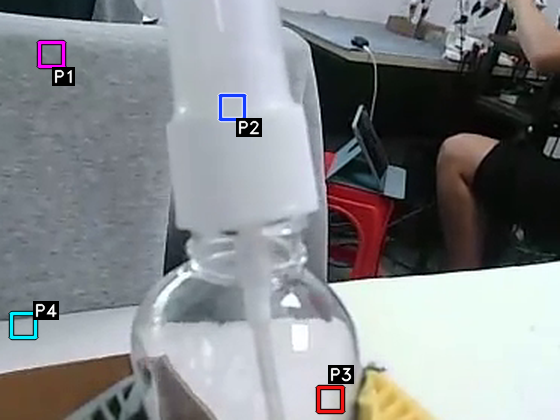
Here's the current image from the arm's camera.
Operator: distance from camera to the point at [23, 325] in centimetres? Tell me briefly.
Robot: Close to 47.8 centimetres.
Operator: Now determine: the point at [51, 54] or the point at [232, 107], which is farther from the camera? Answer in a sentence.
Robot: I think the point at [51, 54].
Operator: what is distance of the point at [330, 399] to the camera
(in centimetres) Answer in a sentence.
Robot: The point at [330, 399] sits about 11.7 centimetres away.
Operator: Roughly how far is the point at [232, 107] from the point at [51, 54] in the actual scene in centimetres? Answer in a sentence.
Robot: The distance is about 37.8 centimetres.
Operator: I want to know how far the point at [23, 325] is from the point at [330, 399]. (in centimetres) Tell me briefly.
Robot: ~41.3 centimetres
